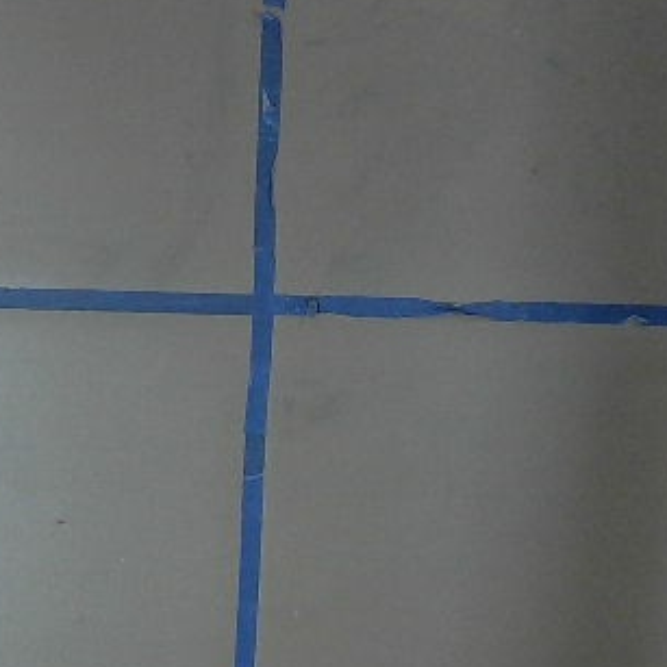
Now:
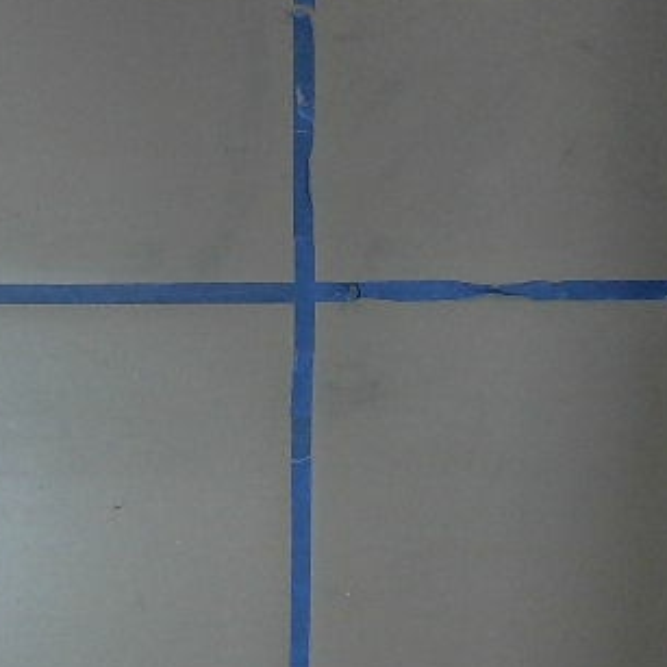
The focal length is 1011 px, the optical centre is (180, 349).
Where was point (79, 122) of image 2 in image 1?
[33, 118]
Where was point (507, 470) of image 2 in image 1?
[460, 491]
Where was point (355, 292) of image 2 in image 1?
[315, 306]
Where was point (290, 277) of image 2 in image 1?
[248, 288]
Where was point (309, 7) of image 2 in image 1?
[279, 10]
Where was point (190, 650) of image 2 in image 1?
out of view
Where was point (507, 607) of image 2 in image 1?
[455, 629]
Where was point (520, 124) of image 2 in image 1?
[487, 141]
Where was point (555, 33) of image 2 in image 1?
[526, 49]
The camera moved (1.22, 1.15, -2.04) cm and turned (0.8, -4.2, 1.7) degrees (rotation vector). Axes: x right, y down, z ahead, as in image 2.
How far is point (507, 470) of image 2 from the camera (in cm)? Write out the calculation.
Same point in image 1: (460, 491)
Lens distortion: small
With the camera's turn undone = (460, 491) rotated by (-0.8, 4.2, -1.7) degrees = (547, 499)
Disparity in x = 547 − 507 = 40 px
Pixels from centre = 547 − 180 = 367 px
Depth = (focal length × move right − pixels from centre × move ahead) / disparity = (1011 × 1.22 − 367 × (-2.04)) / 40 = (1233.42 − (-748.68)) / 40 = 1982.1 / 40 = 49.6 cm
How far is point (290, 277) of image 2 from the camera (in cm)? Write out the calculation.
Same point in image 1: (248, 288)
Lens distortion: small
With the camera's turn undone = (248, 288) rotated by (-0.8, 4.2, -1.7) degrees = (321, 299)
Disparity in x = 321 − 290 = 31 px
Pixels from centre = 321 − 180 = 141 px
Depth = (focal length × move right − pixels from centre × move ahead) / disparity = (1011 × 1.22 − 141 × (-2.04)) / 31 = (1233.42 − (-287.64)) / 31 = 1521.06 / 31 = 49.1 cm
